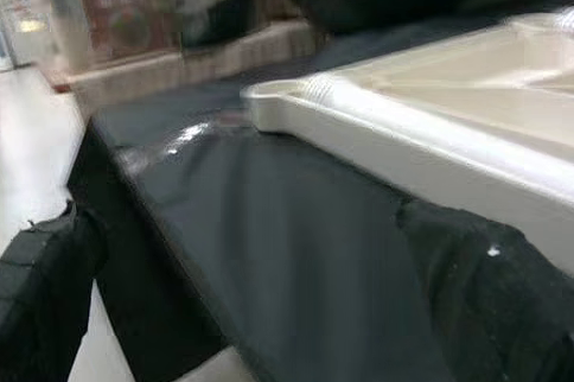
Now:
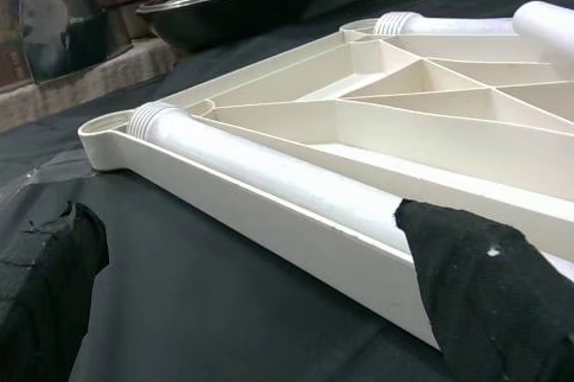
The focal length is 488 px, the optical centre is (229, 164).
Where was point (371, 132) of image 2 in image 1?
[560, 122]
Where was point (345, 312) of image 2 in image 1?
hidden
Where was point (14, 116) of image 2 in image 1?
[159, 81]
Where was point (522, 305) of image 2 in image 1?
on the gripper
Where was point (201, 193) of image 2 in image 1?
[380, 158]
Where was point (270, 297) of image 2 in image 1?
hidden
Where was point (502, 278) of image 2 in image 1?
on the gripper
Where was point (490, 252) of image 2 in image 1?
on the gripper
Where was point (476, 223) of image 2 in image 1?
on the gripper
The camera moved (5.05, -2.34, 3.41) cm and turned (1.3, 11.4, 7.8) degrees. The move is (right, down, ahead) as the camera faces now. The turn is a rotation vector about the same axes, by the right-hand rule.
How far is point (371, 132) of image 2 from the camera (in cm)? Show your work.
In image 1: (560, 122)
Lens distortion: small
With the camera's turn undone = (560, 122) rotated by (-1.3, -11.4, -7.8) degrees = (426, 103)
Disparity in x = 426 - 371 = 55 px
Pixels from centre = 426 - 229 = 197 px
Depth = (focal length · move right - pixels from centre · move ahead) / disparity = (488 · 5.05 - 197 · 3.41) / 55 = (2464.4 - 671.77) / 55 = 1792.63 / 55 = 32.6 cm
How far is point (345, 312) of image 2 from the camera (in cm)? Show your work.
In image 1: hidden, so can't triangulate
Depth ≈ 20.5 cm
